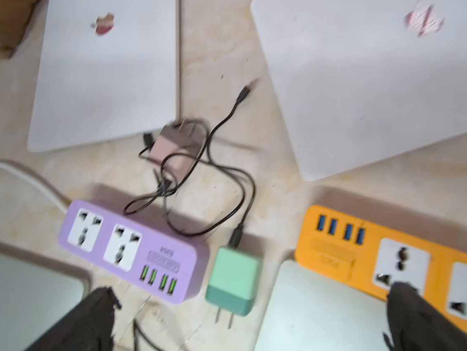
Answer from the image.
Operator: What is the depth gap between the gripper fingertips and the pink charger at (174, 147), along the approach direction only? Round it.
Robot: Around 8 inches
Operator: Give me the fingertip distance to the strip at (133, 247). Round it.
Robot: Around 8 inches
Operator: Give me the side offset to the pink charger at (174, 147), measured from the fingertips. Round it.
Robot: 3 inches left
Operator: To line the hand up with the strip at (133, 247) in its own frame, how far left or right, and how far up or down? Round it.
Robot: 4 inches left, then 4 inches down
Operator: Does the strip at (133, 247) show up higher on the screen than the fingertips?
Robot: Yes
